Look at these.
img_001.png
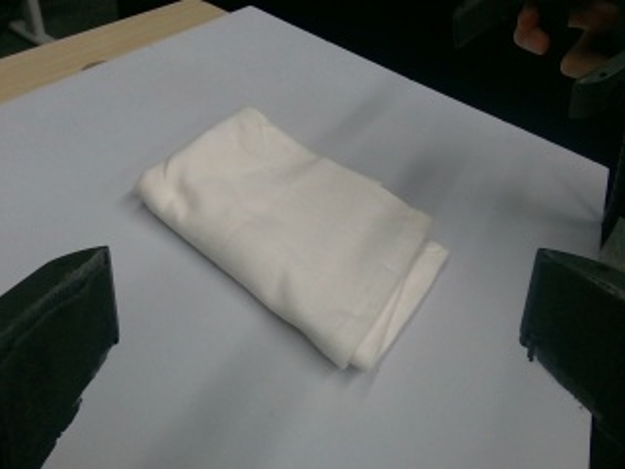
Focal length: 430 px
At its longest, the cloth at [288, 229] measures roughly 18.6 centimeters.
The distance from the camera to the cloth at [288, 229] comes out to 29.5 centimeters.
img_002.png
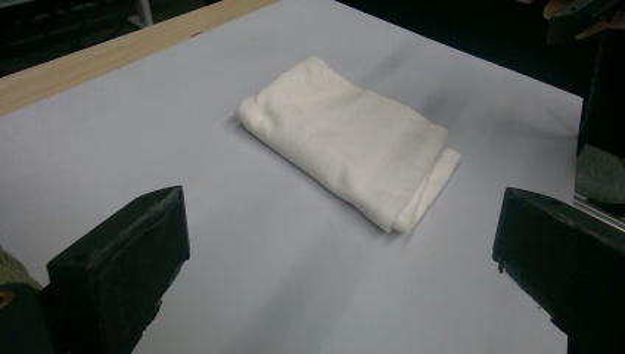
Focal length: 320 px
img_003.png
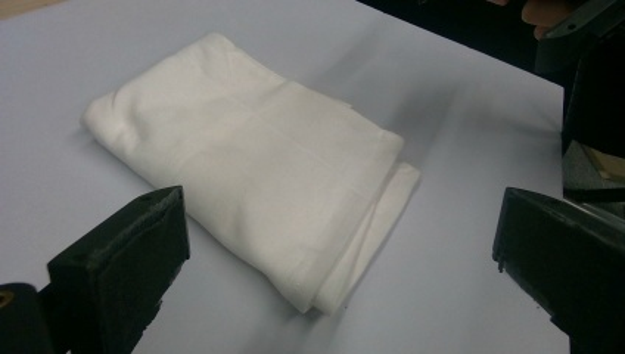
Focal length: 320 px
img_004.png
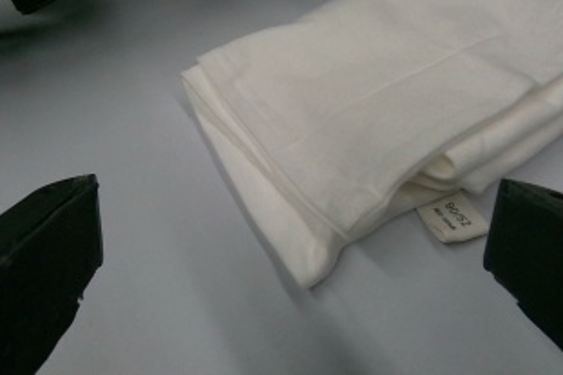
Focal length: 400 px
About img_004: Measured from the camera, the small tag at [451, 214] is 16.4 centimeters away.
